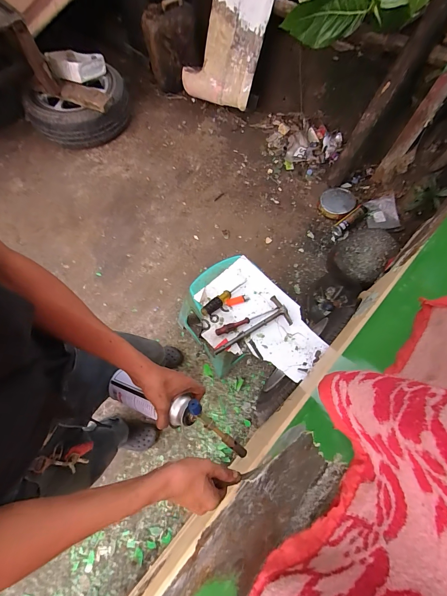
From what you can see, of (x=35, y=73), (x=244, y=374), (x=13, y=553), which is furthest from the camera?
(x=35, y=73)

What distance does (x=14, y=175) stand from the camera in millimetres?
1571

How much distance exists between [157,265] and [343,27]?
1.16m

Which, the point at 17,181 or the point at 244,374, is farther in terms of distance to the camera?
the point at 17,181

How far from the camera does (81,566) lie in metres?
1.02

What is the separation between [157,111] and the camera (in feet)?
6.00

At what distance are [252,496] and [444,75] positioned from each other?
5.090 ft

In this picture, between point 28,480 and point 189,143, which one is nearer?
point 28,480

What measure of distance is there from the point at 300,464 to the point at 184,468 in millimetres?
169

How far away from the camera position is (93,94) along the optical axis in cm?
152.0

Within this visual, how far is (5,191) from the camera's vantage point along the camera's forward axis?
60.87 inches

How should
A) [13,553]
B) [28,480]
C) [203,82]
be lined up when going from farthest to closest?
[203,82], [28,480], [13,553]

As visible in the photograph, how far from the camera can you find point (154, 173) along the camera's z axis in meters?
1.65

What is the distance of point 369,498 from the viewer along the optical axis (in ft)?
0.88

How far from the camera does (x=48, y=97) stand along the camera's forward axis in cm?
154.3

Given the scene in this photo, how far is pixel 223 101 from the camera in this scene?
173.2 centimetres

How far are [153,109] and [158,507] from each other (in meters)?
2.15

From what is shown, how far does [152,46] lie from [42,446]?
7.063ft

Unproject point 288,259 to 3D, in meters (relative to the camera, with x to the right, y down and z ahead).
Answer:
(0.333, -0.199, 1.474)

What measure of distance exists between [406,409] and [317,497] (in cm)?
19.6

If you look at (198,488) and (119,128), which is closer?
(198,488)

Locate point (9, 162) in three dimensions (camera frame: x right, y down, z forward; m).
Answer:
(-1.250, -0.796, 1.684)

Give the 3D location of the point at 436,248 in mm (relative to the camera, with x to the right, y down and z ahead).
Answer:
(835, -194, 1130)
